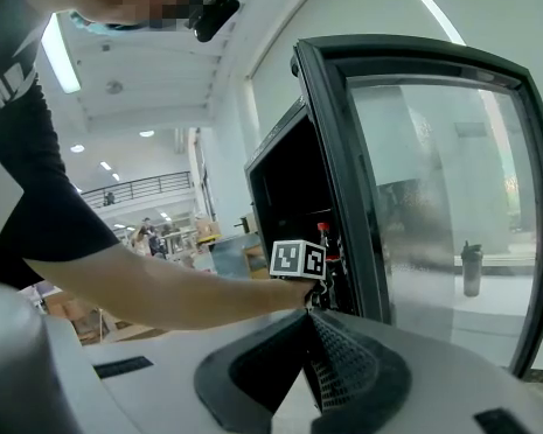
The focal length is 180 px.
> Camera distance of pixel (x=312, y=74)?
That's 128 mm.
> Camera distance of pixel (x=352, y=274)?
That's 136 mm.
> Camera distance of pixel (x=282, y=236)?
That's 487 mm.
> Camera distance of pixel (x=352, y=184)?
That's 126 mm.
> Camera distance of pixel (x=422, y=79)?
That's 120 mm.
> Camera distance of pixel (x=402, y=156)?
That's 140 mm.
